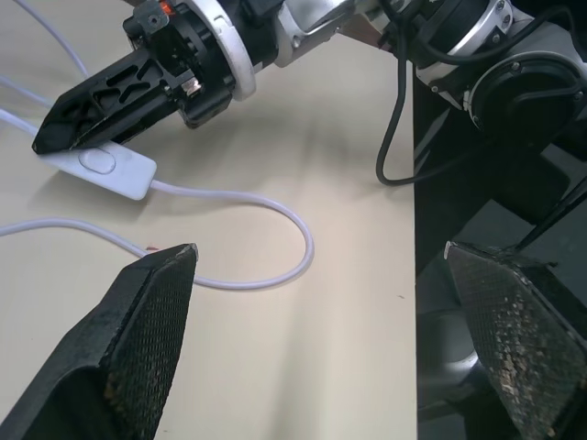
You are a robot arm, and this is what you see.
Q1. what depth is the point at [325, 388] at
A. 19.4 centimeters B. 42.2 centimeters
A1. A

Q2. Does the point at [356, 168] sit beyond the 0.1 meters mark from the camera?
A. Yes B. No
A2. A

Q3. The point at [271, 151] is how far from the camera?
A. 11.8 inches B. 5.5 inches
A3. A

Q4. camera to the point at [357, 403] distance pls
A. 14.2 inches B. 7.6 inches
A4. B

